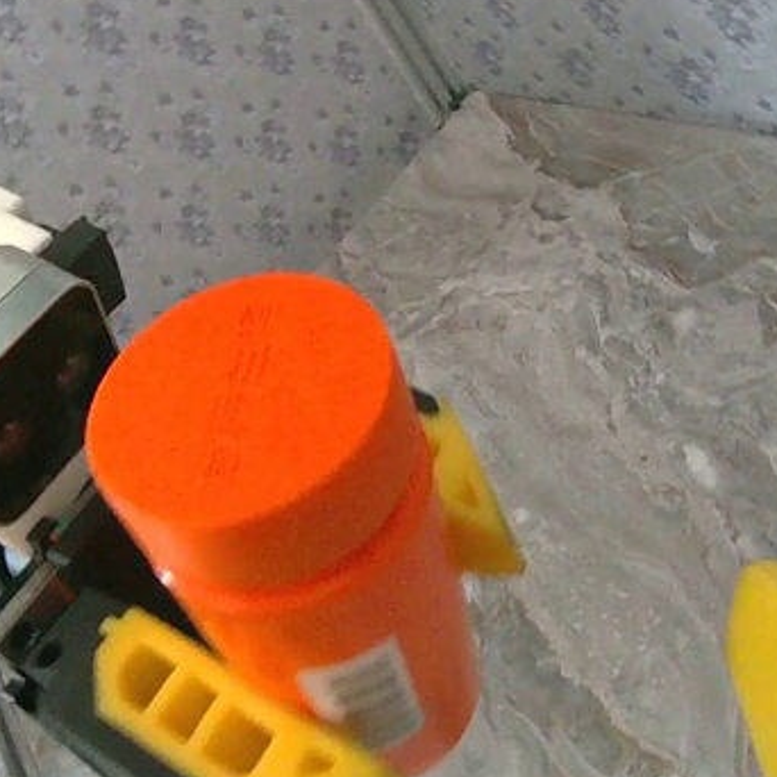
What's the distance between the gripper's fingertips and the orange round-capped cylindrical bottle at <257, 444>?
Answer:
Approximately 37 mm.
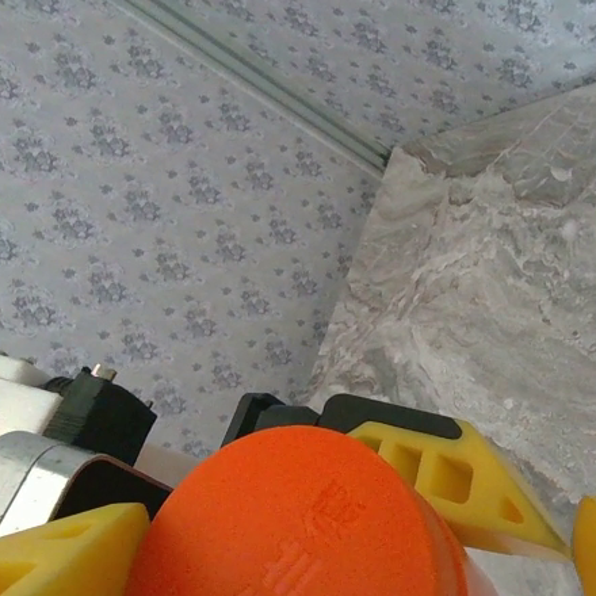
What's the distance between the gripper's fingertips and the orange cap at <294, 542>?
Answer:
Approximately 17 mm.
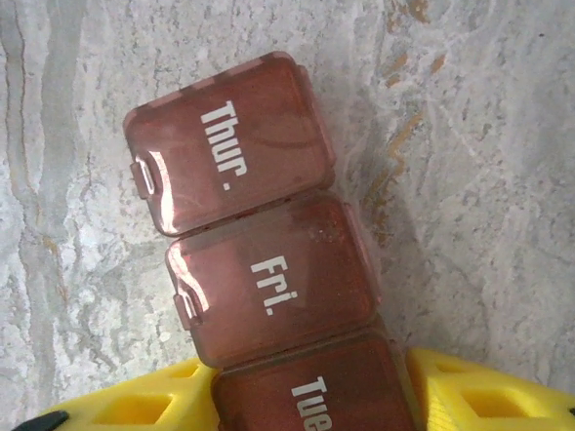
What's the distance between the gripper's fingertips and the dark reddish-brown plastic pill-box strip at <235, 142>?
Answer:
Approximately 57 mm.
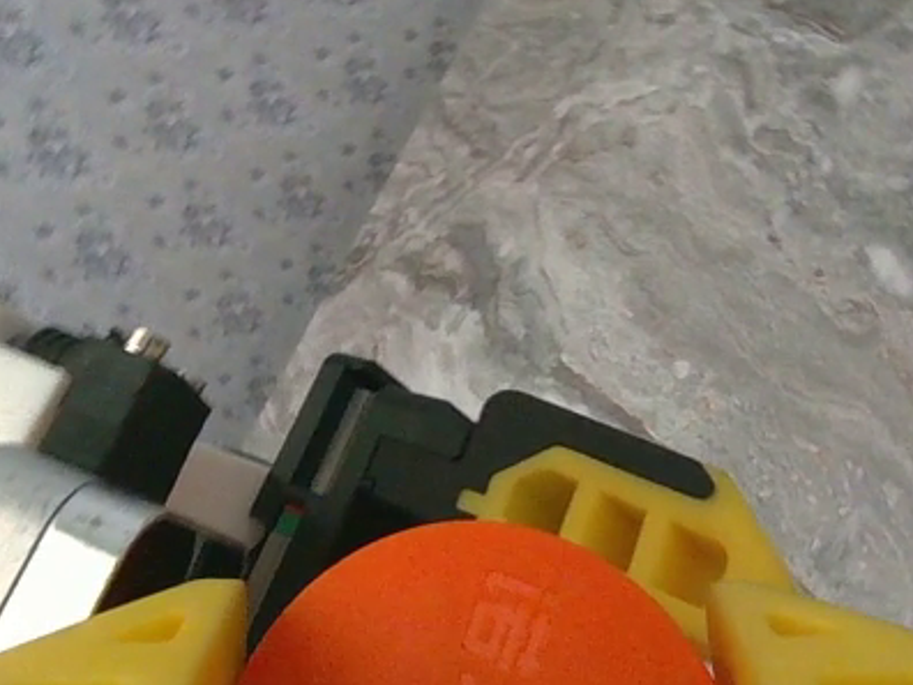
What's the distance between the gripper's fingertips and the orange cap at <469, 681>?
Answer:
Approximately 15 mm.
